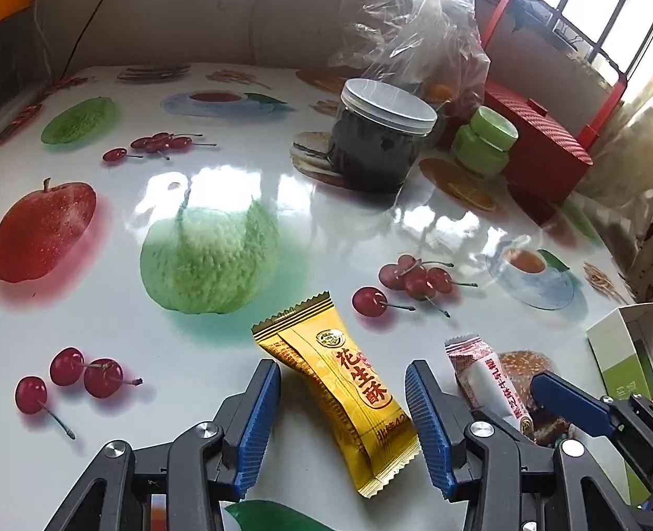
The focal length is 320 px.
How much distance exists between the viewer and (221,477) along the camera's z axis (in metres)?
0.062

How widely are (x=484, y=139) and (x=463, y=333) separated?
0.655 feet

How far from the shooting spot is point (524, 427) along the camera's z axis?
11.3 centimetres

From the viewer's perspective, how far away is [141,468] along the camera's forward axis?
6.0 cm

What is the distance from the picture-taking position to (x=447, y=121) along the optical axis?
0.964 feet

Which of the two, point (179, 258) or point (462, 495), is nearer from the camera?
point (462, 495)

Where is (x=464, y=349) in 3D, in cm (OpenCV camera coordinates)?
(6.6, 4.0, 13.9)

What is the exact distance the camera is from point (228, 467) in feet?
0.217

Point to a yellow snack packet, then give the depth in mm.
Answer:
(343,391), 109 mm

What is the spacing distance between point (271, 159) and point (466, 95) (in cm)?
22.2

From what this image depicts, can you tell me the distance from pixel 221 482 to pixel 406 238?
0.173 m

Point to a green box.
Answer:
(639, 355)

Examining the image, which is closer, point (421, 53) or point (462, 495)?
point (462, 495)

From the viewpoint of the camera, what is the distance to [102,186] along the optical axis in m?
0.166

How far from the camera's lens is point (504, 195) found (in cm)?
28.7

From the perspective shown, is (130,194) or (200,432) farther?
(130,194)

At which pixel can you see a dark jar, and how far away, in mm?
[376,140], 207 mm

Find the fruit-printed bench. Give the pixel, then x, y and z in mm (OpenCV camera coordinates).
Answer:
(82, 323), at (-113, 24, 114)

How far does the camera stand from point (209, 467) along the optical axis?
2.54 inches

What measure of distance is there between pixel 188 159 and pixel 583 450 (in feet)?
0.823

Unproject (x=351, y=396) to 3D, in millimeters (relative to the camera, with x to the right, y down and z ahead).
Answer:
(9, 47, 108)
